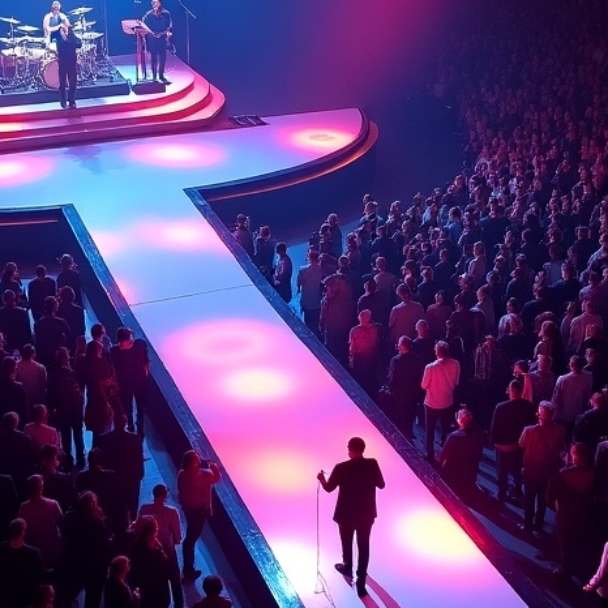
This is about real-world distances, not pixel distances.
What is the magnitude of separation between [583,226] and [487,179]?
162 cm

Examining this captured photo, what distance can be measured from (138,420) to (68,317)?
1.10 meters

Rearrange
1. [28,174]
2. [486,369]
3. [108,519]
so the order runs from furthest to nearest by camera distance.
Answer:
[28,174], [486,369], [108,519]

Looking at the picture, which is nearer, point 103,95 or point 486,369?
point 486,369

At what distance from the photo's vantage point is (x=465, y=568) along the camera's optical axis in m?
7.89

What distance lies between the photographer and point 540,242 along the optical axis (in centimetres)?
1134

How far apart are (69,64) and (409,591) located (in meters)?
12.1

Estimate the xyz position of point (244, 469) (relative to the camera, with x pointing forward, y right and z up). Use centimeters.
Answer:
(907, -48, -133)

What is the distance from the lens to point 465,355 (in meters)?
9.66

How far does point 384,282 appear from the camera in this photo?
33.9 ft

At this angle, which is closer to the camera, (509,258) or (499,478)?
(499,478)

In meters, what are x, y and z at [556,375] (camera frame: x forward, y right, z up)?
(9.36, 2.06, -0.58)

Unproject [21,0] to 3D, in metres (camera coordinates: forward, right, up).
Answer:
(22.17, -5.64, 6.05)

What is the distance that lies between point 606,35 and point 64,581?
13063 mm

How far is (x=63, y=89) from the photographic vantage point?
17721mm

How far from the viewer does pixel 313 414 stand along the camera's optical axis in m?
9.82

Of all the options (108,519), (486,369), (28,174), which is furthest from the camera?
(28,174)

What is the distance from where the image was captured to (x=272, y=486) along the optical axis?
349 inches

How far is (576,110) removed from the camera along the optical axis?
15296 mm

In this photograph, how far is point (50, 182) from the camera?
15.3 m

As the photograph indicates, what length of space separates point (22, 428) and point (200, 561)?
169 centimetres

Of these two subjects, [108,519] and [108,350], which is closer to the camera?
[108,519]

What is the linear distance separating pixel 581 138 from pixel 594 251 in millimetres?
3016
